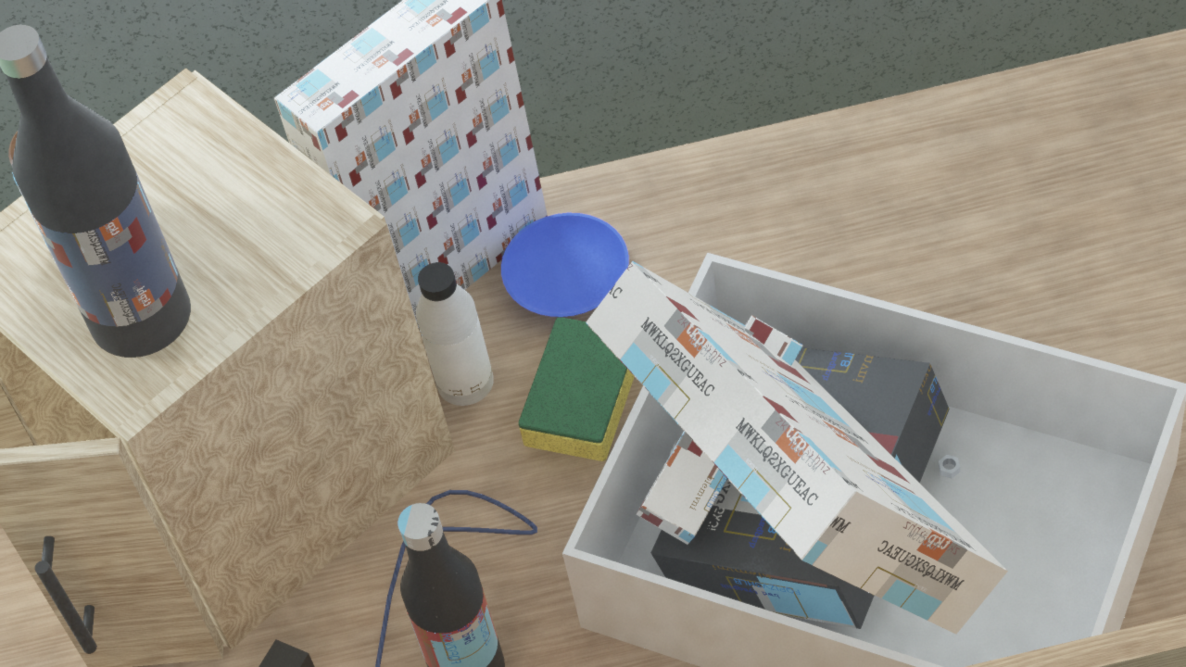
**Question:** Is it the case that point (25, 385) is closer to the camera than the bottle at (91, 208)? Reply YES or NO.
**Answer:** NO

**Question:** What's the range from the camera to the box at (426, 133)? Measure in meters. Round it.
**Answer:** 2.0

**Question:** What is the distance between the bowl at (563, 264) and the box at (426, 133), measured point to point? Measure in meters. Round it.
**Answer:** 0.2

**Question:** Can you tell how far the bowl at (563, 264) is from the camera? Measure in meters. Round it.
**Answer:** 2.2

**Question:** From the camera's viewpoint, is point (458, 269) closer in than point (772, 649)? Reply YES or NO.
**Answer:** NO

